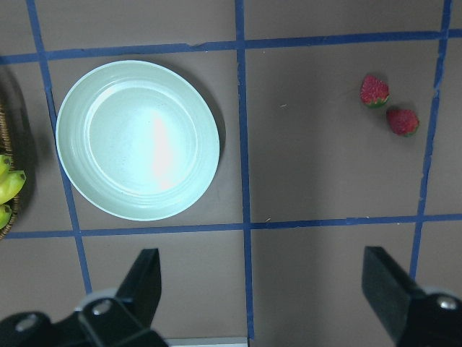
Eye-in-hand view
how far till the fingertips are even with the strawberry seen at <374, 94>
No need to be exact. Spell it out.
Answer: Ten inches.
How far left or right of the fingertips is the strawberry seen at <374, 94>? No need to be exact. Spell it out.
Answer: Six inches right.
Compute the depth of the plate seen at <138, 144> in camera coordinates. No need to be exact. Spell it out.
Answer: Seventeen inches.
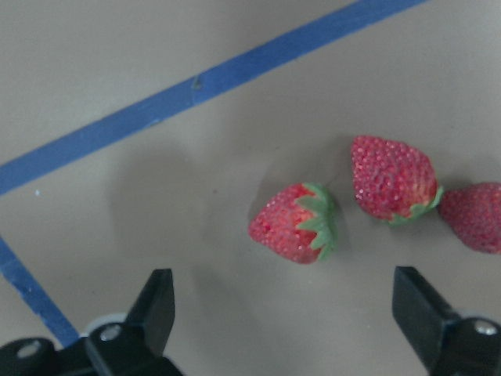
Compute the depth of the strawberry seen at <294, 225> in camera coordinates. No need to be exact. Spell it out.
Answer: Five inches.
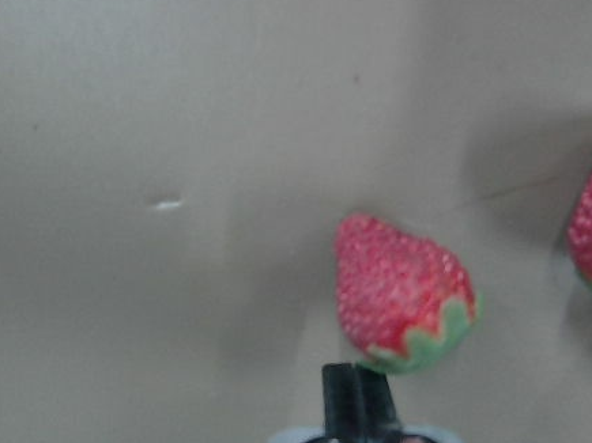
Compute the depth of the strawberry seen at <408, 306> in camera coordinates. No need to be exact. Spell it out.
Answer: Five inches.
